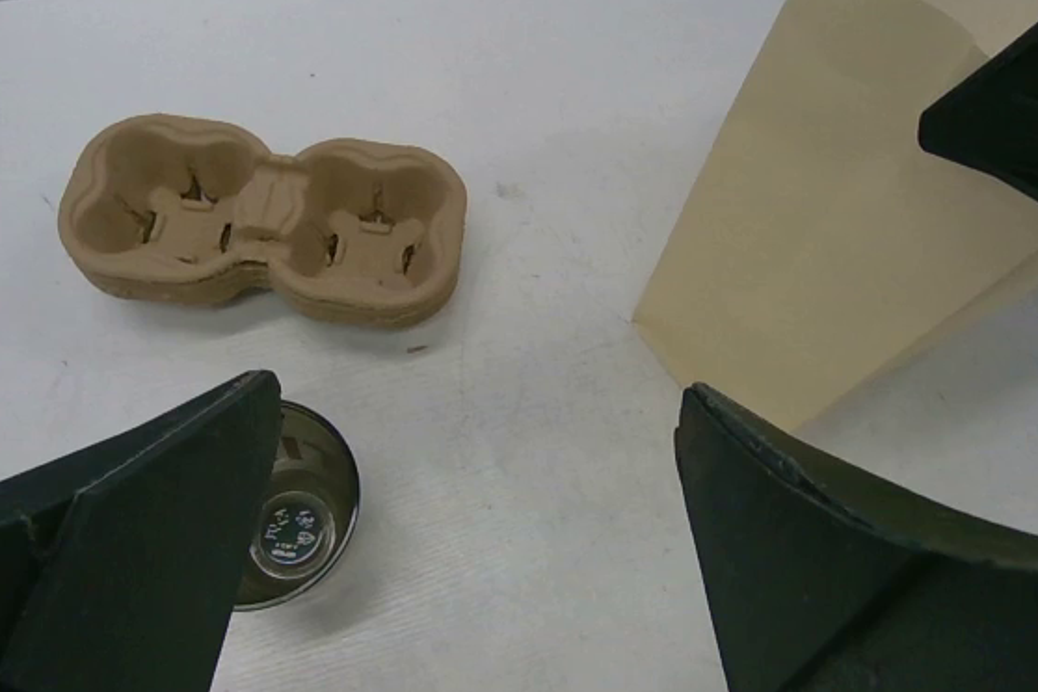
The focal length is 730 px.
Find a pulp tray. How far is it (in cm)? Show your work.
Pixel: (265, 218)
Opposite edges: (62, 196), (461, 243)
Size in the image = √((461 - 62)² + (243 - 196)²) = 402 px
True size ≈ 21.6 cm
Distance from the camera = focal length × true size / size in the image = 730 × 21.6 / 402 = 39.2 cm
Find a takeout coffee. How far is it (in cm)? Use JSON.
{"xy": [294, 510], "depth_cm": 39.2}
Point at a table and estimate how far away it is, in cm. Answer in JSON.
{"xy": [523, 23], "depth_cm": 56.8}
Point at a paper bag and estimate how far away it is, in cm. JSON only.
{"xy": [830, 227], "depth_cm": 27.6}
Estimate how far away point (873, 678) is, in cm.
7.0
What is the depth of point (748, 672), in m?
0.105
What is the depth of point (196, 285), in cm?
38.3
